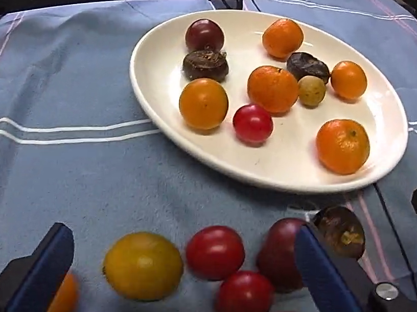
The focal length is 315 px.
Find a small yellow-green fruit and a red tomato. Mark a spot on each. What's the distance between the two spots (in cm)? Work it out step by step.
Small yellow-green fruit: pixel (311, 90), depth ≈ 26.3 cm
Red tomato: pixel (252, 124), depth ≈ 22.3 cm
Difference across the image ≈ 7.3 cm
Depth difference = 26.3 − 22.3 = 4.0 cm
Total distance = √(difference across the image² + depth difference²) = √(7.3² + 4.0²) = 8.3 cm
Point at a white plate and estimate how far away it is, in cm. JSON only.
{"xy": [386, 111], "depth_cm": 25.7}
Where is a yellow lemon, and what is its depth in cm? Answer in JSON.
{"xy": [142, 272], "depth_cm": 14.5}
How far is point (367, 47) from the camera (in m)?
0.394
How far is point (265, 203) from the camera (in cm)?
20.6
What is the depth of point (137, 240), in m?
0.154
